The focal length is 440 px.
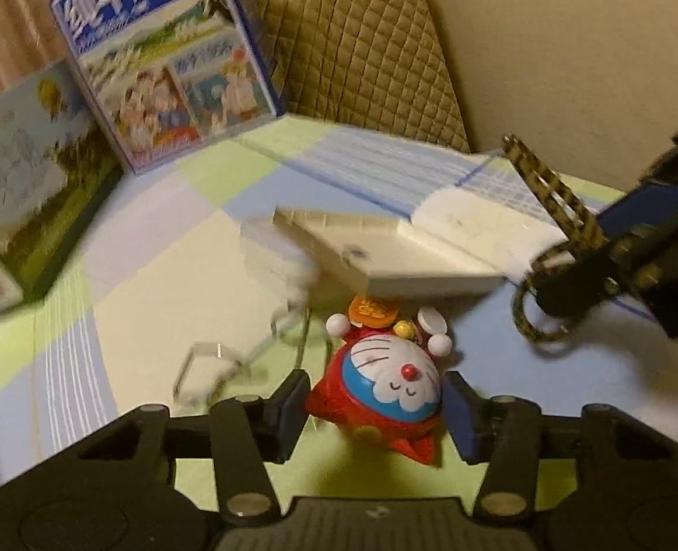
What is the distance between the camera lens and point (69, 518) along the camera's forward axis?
5.0cm

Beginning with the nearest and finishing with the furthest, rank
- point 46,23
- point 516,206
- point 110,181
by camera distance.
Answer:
point 516,206 → point 110,181 → point 46,23

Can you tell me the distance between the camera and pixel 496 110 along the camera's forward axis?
0.81 m

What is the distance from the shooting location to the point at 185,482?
0.608 ft

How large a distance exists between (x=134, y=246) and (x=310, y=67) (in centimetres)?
38.5

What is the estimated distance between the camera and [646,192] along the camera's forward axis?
0.13 m

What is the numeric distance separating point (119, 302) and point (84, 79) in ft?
1.09

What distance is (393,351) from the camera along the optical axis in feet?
0.48

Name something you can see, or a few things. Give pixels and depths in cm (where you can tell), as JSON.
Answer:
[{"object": "open white box", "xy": [388, 253]}, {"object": "clip", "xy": [552, 195], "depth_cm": 13.6}]

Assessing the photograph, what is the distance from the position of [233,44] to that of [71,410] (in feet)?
1.33

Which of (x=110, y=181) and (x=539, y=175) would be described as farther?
(x=110, y=181)

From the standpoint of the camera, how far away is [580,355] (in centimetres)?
16.6

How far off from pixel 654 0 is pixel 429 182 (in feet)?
1.76

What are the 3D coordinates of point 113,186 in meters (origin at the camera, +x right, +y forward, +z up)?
(-0.315, 0.538, 0.121)

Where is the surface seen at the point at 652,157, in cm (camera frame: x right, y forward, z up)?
(54.0, 59.2, 20.7)

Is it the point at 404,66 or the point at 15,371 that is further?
the point at 404,66

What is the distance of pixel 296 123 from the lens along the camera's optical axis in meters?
0.47

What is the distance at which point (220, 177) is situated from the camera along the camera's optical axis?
0.43 m
